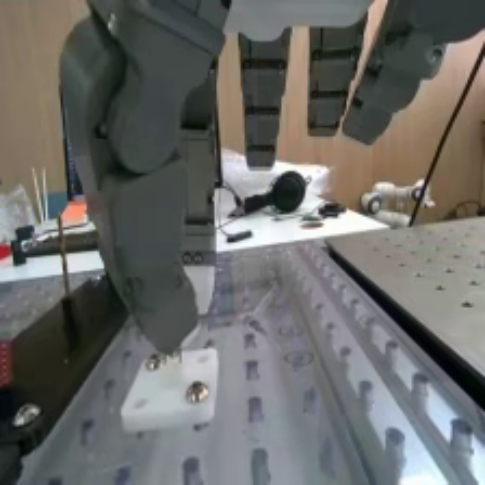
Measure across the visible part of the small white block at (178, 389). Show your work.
True size: about 4.0 cm
Endpoints: (127, 395), (216, 385)
Size in pixels = sqrt((216 - 127)^2 + (395 - 385)^2) = 90 px
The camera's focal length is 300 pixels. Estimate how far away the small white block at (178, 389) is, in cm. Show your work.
Depth = focal length * true size / size in pixels = 300 * 4.0 / 90 = 13.3 cm
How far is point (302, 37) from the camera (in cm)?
237.8
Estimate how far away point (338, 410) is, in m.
0.12
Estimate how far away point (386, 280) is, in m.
0.23
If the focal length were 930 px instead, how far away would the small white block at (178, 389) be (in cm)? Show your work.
Depth = focal length * true size / size in pixels = 930 * 4.0 / 90 = 41.3 cm
